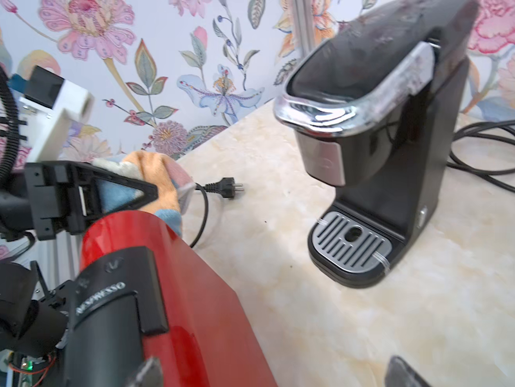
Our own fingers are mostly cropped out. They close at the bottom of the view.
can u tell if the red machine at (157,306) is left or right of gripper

left

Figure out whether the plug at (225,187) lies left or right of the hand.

left

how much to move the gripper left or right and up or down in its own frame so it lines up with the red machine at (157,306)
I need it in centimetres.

7cm left / 3cm down

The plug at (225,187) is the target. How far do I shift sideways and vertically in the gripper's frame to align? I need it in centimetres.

9cm left / 7cm down

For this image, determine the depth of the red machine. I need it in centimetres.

17cm

